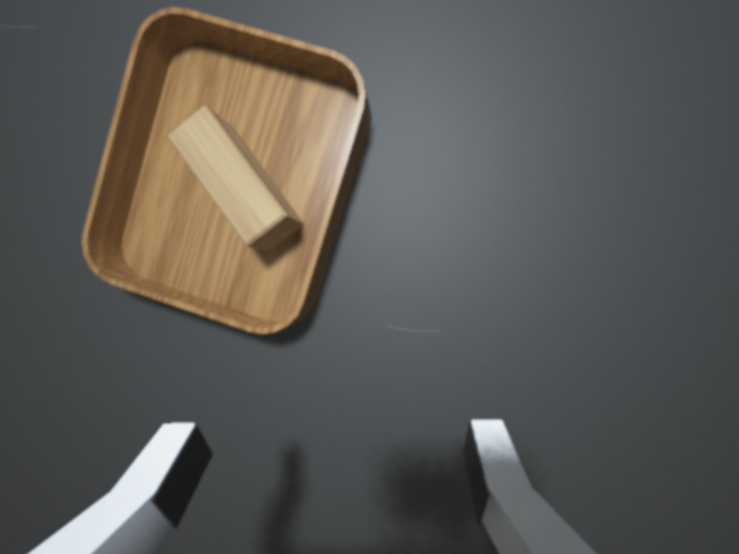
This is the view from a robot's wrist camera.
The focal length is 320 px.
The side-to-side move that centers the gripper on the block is 2.6 inches to the left.
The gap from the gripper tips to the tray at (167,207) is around 7.5 inches.
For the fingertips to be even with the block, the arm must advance 4.4 inches.
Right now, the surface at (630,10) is 10.8 inches from the gripper tips.
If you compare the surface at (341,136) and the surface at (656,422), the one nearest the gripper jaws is the surface at (341,136).
